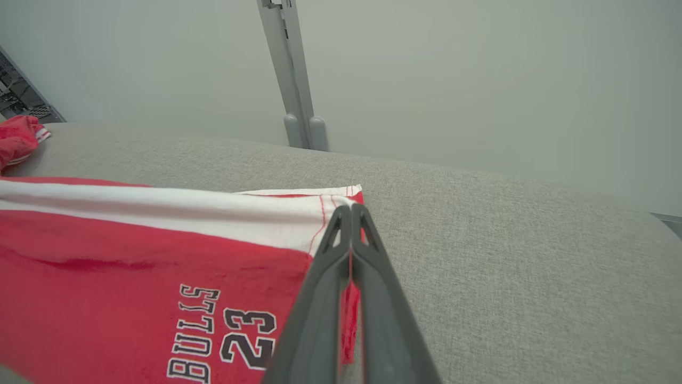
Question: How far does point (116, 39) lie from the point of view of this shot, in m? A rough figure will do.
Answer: About 0.64 metres.

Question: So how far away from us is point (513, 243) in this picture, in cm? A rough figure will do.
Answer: Around 23 centimetres.

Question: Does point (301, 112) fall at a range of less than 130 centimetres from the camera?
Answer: yep

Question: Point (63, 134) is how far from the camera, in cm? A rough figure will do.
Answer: 44 centimetres.

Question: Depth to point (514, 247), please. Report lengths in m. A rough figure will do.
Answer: About 0.23 metres from the camera.

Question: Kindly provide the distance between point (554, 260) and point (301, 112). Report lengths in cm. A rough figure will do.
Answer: Around 58 centimetres, point to point.

